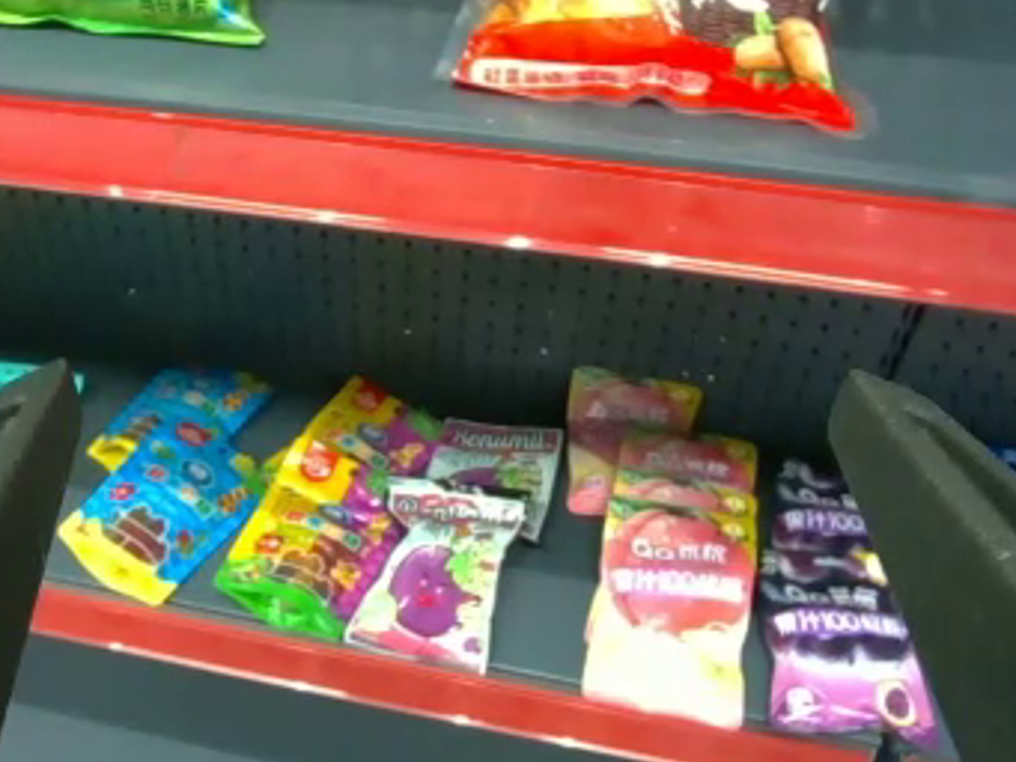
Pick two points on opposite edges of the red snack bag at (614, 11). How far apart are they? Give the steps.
Actual size ≈ 15.3 cm
Opposite edges: (469, 11), (814, 11)
Size in the image = 814 - 469 = 345 px
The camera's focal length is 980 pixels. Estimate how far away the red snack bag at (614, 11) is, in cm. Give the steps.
Distance = focal length · actual size / size in the image = 980 · 15.3 / 345 = 43.5 cm
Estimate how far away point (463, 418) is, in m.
0.918
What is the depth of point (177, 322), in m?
0.925
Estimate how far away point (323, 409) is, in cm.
89.5
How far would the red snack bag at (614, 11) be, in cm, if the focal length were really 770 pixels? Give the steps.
Distance = focal length · actual size / size in the image = 770 · 15.3 / 345 = 34.1 cm
